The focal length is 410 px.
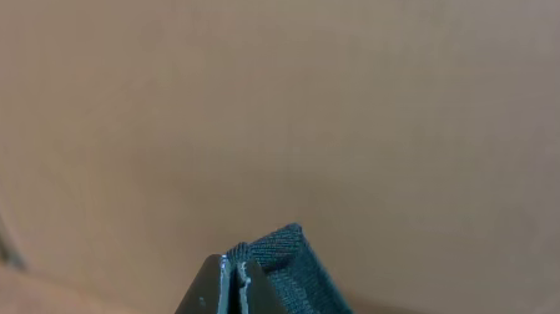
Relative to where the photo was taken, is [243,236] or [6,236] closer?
[243,236]

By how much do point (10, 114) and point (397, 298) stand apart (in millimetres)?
499

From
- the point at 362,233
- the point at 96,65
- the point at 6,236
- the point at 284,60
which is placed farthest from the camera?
the point at 6,236

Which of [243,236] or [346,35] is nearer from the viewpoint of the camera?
[346,35]

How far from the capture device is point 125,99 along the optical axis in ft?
1.27

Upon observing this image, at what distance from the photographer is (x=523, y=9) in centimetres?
27.8

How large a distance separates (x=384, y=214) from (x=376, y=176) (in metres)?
0.05

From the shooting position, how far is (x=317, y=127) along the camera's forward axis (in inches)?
14.43

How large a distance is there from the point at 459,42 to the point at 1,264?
0.79 metres

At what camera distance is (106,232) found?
54.1 cm

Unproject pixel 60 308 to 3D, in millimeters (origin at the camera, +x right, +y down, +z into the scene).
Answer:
(-363, 251, 647)

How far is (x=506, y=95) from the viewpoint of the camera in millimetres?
318

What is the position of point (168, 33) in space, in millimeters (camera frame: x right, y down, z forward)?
(-95, -106, 333)

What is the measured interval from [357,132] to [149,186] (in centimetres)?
24.7

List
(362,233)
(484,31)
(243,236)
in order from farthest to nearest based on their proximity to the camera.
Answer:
1. (243,236)
2. (362,233)
3. (484,31)

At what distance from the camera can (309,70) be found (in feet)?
1.09

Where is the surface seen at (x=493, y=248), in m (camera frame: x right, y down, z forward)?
(0.205, 0.088, 0.421)

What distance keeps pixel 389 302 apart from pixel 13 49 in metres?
0.50

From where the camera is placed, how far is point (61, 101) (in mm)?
406

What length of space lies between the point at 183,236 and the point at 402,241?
10.10 inches

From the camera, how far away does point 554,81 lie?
306mm

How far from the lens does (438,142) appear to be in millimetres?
355

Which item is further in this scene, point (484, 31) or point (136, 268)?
point (136, 268)
